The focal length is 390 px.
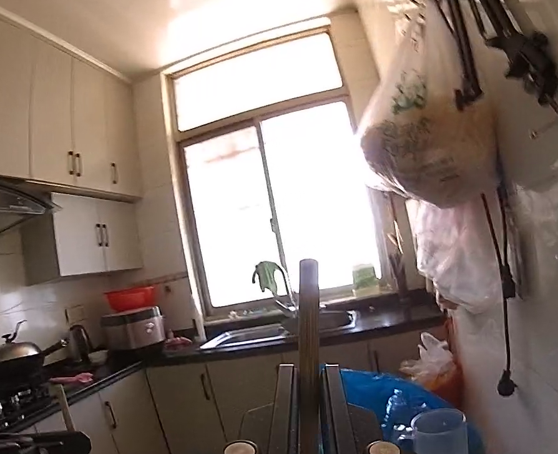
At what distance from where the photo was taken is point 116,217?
7.137 ft

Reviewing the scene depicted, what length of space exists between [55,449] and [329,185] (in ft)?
6.843

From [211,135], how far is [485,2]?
216.9cm

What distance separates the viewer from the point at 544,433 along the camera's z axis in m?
0.437

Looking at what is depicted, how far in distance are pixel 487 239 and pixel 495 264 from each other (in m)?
0.049

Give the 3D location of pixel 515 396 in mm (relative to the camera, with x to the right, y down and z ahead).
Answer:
(464, 318, 591)

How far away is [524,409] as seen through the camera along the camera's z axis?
1.765ft

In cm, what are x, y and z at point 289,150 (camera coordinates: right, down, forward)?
(5.8, -46.0, 226.4)

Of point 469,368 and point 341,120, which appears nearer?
point 469,368

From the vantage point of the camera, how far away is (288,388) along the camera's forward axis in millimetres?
100

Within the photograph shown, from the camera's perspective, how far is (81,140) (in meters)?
1.855

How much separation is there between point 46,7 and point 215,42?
3.759 ft

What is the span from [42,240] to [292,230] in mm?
1389

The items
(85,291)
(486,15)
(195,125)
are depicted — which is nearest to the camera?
(486,15)

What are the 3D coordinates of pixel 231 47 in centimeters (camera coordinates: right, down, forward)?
(-32.7, -120.7, 235.2)

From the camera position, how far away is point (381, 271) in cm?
205.6

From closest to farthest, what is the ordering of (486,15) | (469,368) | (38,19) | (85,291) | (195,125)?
(486,15), (469,368), (38,19), (85,291), (195,125)

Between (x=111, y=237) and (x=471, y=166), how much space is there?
202.8 centimetres

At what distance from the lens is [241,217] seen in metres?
2.328

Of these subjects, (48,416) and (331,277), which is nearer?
(48,416)

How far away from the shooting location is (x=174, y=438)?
5.483 feet

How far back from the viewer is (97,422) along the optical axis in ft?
4.250

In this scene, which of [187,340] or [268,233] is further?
[268,233]
